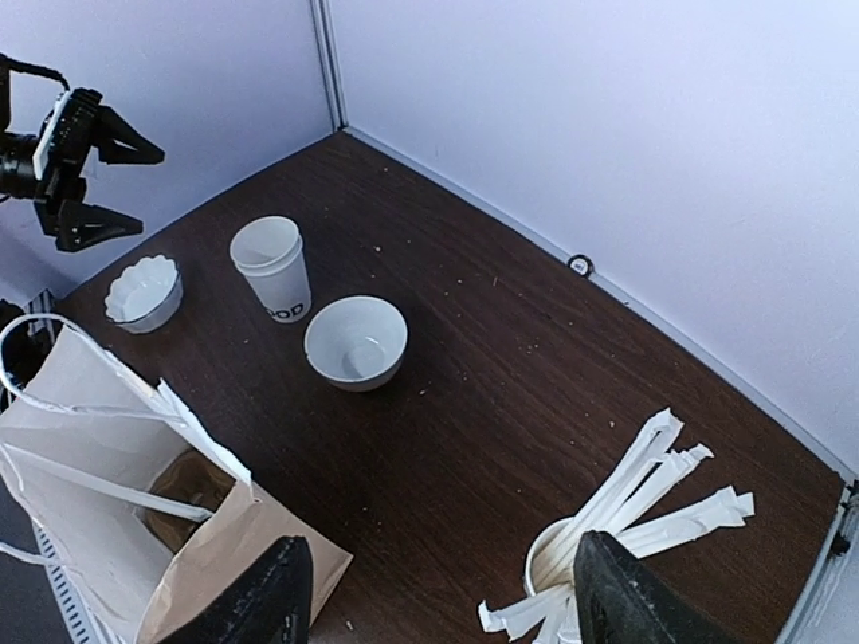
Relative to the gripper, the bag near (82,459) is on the left.
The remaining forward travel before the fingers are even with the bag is 0.168 meters.
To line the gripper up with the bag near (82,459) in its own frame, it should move 0.318 meters to the left and 0.151 meters down.
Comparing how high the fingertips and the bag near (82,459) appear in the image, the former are lower.
